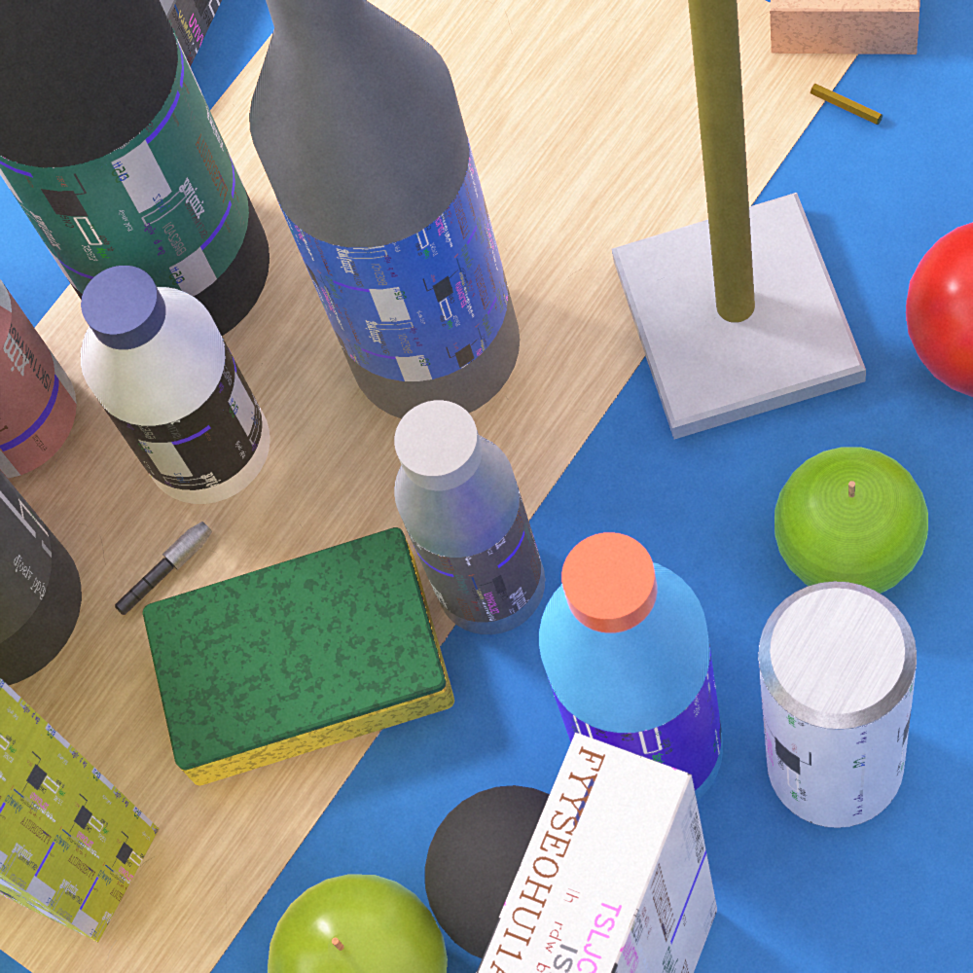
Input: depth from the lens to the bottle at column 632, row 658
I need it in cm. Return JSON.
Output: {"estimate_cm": 71.7}
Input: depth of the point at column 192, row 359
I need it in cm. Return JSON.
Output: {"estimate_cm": 85.1}
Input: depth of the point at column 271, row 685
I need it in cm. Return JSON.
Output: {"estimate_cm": 86.6}
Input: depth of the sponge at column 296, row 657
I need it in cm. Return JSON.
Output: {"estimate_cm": 87.0}
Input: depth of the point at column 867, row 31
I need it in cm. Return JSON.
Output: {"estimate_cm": 96.6}
